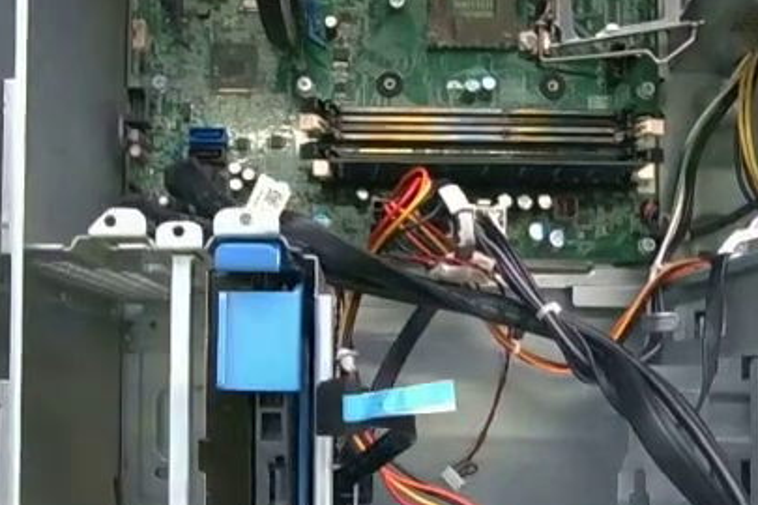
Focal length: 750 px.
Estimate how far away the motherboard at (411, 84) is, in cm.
34.7
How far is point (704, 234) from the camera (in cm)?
35.1
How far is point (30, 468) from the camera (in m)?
0.241
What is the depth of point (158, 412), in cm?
35.3
